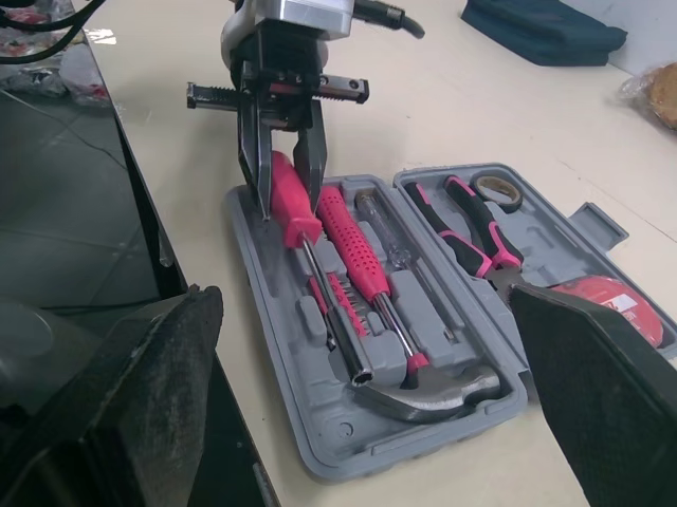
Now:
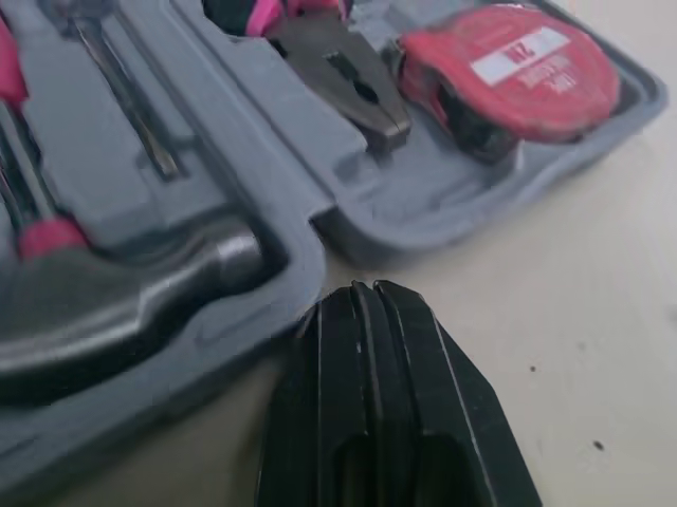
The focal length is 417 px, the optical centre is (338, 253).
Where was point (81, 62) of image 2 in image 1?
[413, 281]
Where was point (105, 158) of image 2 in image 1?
[432, 330]
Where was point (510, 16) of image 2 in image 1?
[605, 285]
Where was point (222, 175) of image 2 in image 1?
[477, 346]
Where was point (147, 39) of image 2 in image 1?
[440, 275]
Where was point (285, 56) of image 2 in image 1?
[496, 290]
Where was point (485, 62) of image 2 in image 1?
hidden
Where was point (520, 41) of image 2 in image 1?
[611, 300]
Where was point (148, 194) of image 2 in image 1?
[450, 349]
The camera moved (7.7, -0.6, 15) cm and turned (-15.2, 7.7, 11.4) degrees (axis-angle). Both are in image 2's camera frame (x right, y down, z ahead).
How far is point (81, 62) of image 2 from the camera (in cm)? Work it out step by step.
Same point in image 1: (413, 281)
Lens distortion: small
With the camera's turn undone = (413, 281) rotated by (15.2, -7.7, -11.4) degrees = (350, 160)
Disparity in x = 350 - 81 = 269 px
Pixels from centre = 350 - 338 = 12 px
Depth = (focal length * move right - pixels from centre * move ahead) / disparity = (417 * 7.7 - 12 * 15) / 269 = (3210.9 - 180) / 269 = 3030.9 / 269 = 11.3 cm
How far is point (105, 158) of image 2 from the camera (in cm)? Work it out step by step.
Same point in image 1: (432, 330)
Lens distortion: small
With the camera's turn undone = (432, 330) rotated by (15.2, -7.7, -11.4) degrees = (376, 205)
Disparity in x = 376 - 105 = 271 px
Pixels from centre = 376 - 338 = 38 px
Depth = (focal length * move right - pixels from centre * move ahead) / disparity = (417 * 7.7 - 38 * 15) / 271 = (3210.9 - 570) / 271 = 2640.9 / 271 = 9.7 cm
